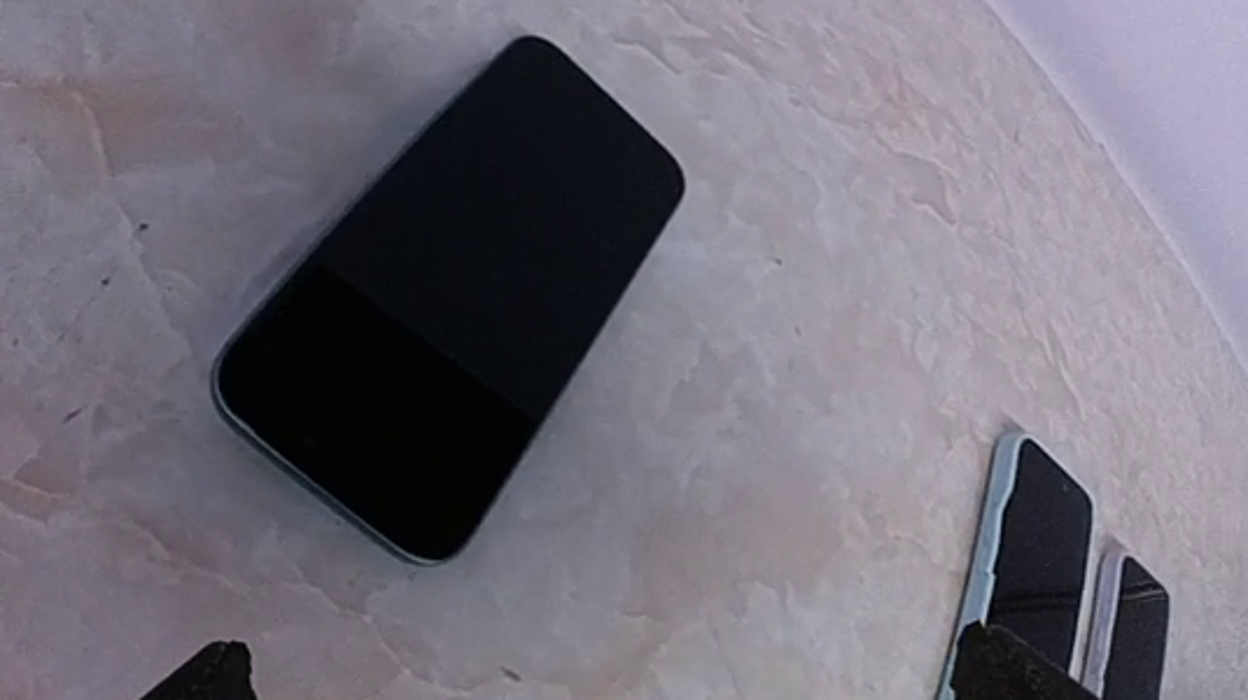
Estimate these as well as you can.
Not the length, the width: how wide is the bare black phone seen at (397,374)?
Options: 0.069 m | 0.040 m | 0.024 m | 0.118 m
0.069 m

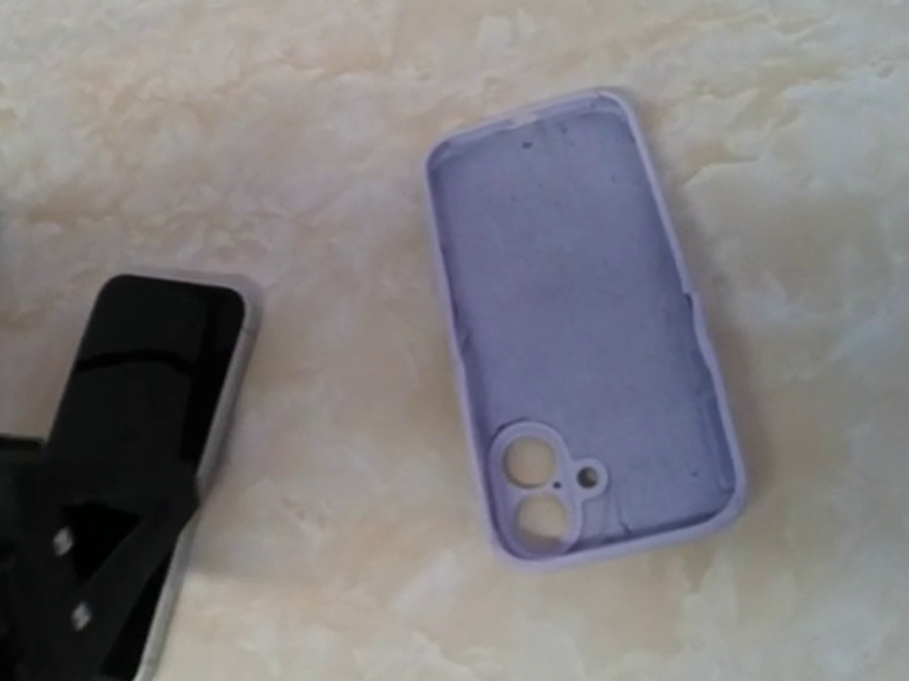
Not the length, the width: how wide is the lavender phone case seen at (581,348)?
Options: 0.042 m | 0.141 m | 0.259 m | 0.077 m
0.077 m

